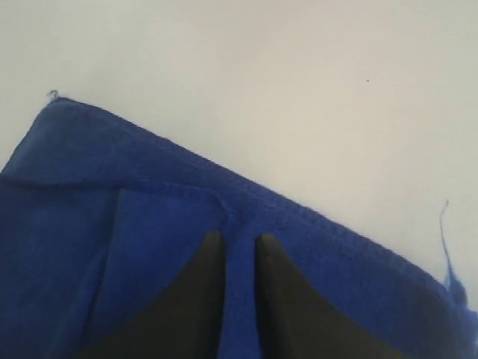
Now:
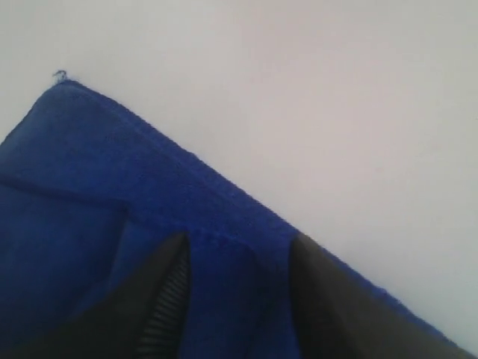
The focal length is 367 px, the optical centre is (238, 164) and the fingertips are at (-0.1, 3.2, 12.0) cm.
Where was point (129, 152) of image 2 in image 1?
[117, 145]
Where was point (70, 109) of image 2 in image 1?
[65, 120]
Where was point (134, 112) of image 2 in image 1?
[116, 115]
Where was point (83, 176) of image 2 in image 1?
[82, 169]
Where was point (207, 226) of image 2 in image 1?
[180, 183]
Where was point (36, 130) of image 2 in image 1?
[39, 141]
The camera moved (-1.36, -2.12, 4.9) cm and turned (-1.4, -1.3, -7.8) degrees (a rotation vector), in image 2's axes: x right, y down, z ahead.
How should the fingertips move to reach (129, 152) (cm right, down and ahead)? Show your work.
In image 1: (117, 145)
Lens distortion: small
Without the rotation = (117, 145) rotated by (1.4, 1.3, 7.8) degrees = (130, 121)
Disparity in y = 121 - 152 = -31 px
Pixels from centre = 121 - 164 = -43 px
Depth = (focal length * move down - pixels from centre * move ahead) / disparity = (367 * (-2.12) - (-43) * 4.9) / (-31) = (-778.04 - (-210.7)) / (-31) = -567.34 / (-31) = 18.3 cm
Right of the camera = (x - centre x) * depth / focal length = (129 - 238) * 18.3 / 367 = -5.4 cm
Down from the camera = (y - centre y) * depth / focal length = (152 - 164) * 18.3 / 367 = -0.6 cm
Offset = (right, down, depth) - fingertips = (-5.4, -0.6, 18.3) - (-0.1, 3.2, 12.0) = (-5.3, -3.8, 6.3) cm
Between the fingers? no
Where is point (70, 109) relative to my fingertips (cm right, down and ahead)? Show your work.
In image 1: (65, 120)
Lens distortion: small
Without the rotation = (65, 120) rotated by (1.4, 1.3, 7.8) degrees = (82, 89)
Disparity in y = 89 - 109 = -20 px
Pixels from centre = 89 - 164 = -75 px
Depth = (focal length * move down - pixels from centre * move ahead) / disparity = (367 * (-2.12) - (-75) * 4.9) / (-20) = (-778.04 - (-367.5)) / (-20) = -410.54 / (-20) = 20.5 cm
Right of the camera = (x - centre x) * depth / focal length = (70 - 238) * 20.5 / 367 = -9.4 cm
Down from the camera = (y - centre y) * depth / focal length = (109 - 164) * 20.5 / 367 = -3.1 cm
Offset = (right, down, depth) - fingertips = (-9.4, -3.1, 20.5) - (-0.1, 3.2, 12.0) = (-9.3, -6.3, 8.5) cm
Between the fingers? no
